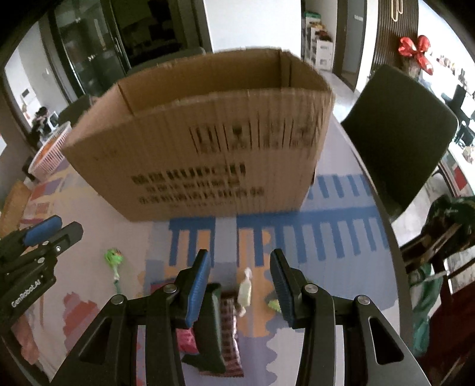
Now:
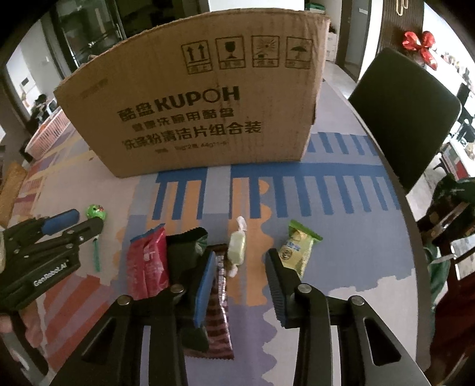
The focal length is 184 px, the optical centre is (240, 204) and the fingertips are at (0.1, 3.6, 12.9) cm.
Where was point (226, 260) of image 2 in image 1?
[236, 303]
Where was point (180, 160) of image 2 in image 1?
[190, 211]
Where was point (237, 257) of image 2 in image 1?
[245, 302]
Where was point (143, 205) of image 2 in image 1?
[159, 251]
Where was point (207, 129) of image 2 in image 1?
[216, 194]
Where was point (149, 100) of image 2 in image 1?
[161, 170]
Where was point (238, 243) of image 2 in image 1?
[246, 291]
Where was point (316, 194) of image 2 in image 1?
[312, 242]
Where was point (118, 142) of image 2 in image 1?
[132, 197]
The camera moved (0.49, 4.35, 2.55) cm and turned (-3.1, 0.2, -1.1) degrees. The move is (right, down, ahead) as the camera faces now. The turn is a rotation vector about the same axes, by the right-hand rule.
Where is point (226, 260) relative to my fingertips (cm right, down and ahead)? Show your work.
Same point in image 1: (236, 303)
Lens distortion: too large to triangulate
Estimated depth ≈ 14.1 cm
Right of the camera ≈ -1.1 cm
Down from the camera ≈ 4.5 cm
From the fingertips = (right, down, depth) − fingertips = (-1.1, 4.5, 14.1) − (0.1, 3.6, 12.9) = (-1.2, 0.9, 1.2) cm
Between the fingers? maybe
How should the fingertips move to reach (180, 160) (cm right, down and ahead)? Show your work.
Same point in image 1: (190, 211)
Lens distortion: too large to triangulate
Estimated depth ≈ 18.0 cm
Right of the camera ≈ -6.2 cm
Down from the camera ≈ -4.6 cm
From the fingertips = (right, down, depth) − fingertips = (-6.2, -4.6, 18.0) − (0.1, 3.6, 12.9) = (-6.3, -8.2, 5.1) cm
Between the fingers? no
